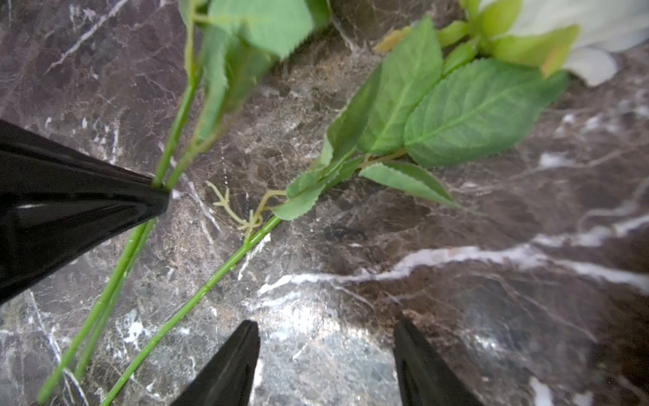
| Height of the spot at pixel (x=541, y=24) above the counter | 37 millimeters |
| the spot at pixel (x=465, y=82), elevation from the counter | 24 millimeters |
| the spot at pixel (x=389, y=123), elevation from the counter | 20 millimeters |
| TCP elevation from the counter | 35 millimeters |
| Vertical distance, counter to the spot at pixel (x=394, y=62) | 31 millimeters |
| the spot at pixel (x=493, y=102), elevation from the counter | 20 millimeters |
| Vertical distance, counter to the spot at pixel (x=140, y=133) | 0 millimeters |
